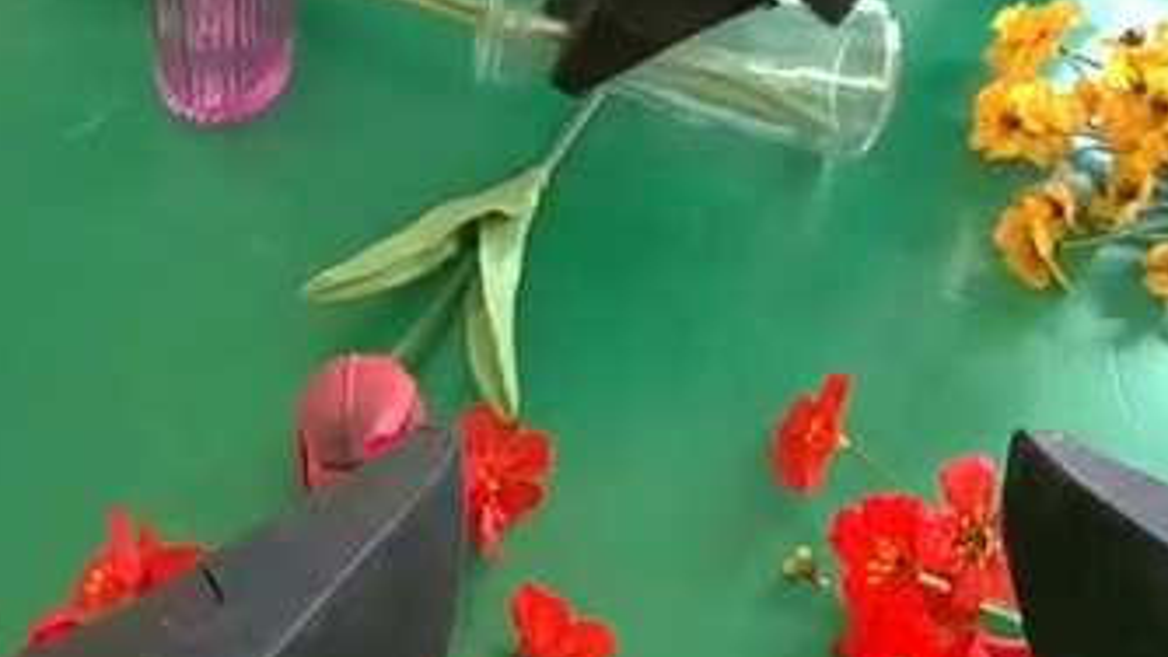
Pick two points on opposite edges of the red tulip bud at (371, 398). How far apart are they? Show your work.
Actual span: about 3.6 cm
Edges: (296, 439), (413, 376)
Span in the image = sqrt((413 - 296)^2 + (439 - 376)^2) = 133 px
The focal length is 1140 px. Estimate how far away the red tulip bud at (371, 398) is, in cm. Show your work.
Depth = focal length * actual span / span in the image = 1140 * 3.6 / 133 = 30.9 cm
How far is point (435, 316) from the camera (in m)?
0.353
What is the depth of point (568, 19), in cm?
38.0
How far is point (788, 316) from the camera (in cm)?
38.7
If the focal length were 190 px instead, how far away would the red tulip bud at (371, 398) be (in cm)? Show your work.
Depth = focal length * actual span / span in the image = 190 * 3.6 / 133 = 5.1 cm
